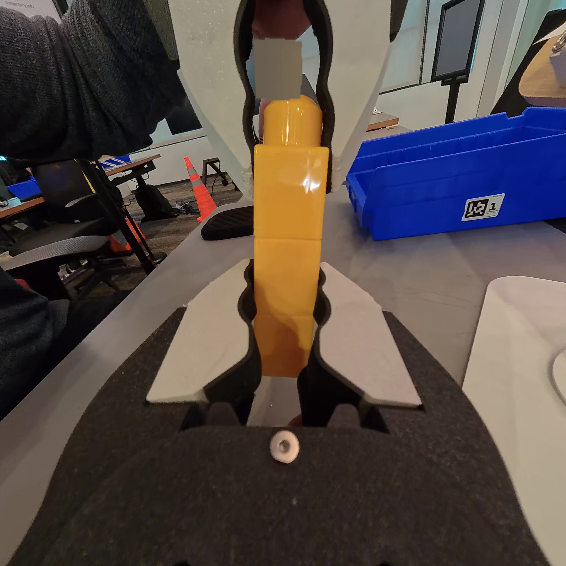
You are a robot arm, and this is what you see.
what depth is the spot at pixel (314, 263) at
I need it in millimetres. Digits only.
111
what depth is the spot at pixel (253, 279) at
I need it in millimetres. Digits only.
123
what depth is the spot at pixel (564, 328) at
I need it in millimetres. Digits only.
181
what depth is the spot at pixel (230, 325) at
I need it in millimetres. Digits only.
83
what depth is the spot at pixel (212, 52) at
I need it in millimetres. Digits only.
86
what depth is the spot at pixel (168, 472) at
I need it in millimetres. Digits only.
45
